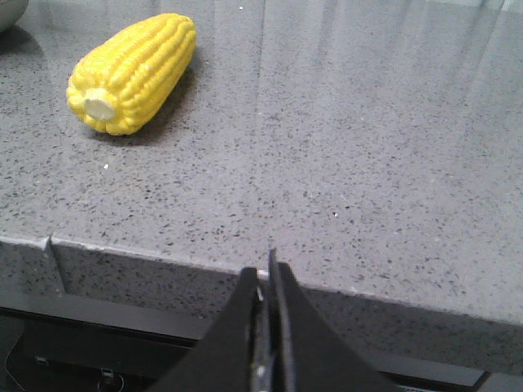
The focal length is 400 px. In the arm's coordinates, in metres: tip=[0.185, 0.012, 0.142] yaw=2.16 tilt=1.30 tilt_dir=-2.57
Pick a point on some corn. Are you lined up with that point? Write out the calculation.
Corn: pixel (124, 81)
Spot straight below the gripper: (261, 374)
Error right in the picture ≈ -0.078 m
Error up in the picture ≈ 0.144 m
Picture right, in the arm's axes = (cos(yaw), sin(yaw)) = (cos(2.16), sin(2.16)) = (-0.556, 0.831)
Picture up, in the arm's axes = (-sin(yaw), cos(yaw)) = (-0.831, -0.556)
Move = error right · picture right + error up · picture up = -0.078 · (-0.556, 0.831) + 0.144 · (-0.831, -0.556) = (-0.076, -0.145) m
New position = tip + move = (0.185, 0.012) + (-0.076, -0.145) = (0.109, -0.133) m
Length of the move = √((-0.076)² + (-0.145)²) = 0.164 m
Lined up (within 0.02 m)? 0.164 ≥ 0.02, so no
